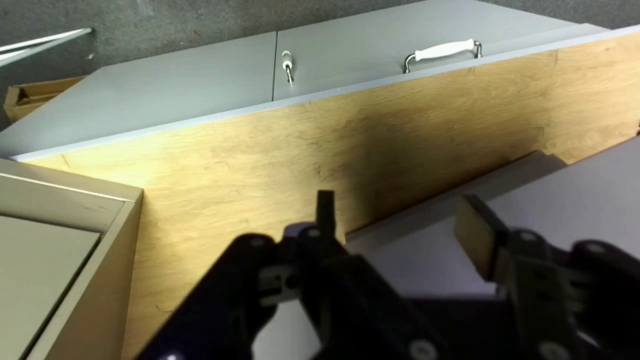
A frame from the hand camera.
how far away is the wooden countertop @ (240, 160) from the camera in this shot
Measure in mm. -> 552mm.
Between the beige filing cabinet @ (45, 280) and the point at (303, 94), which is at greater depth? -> The point at (303, 94) is further.
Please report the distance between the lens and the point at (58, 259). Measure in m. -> It's 0.399m away.
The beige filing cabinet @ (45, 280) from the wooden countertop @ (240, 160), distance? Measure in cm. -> Around 27.3cm, point to point.
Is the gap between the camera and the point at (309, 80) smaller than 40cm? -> no
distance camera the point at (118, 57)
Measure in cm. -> Roughly 122.5cm.
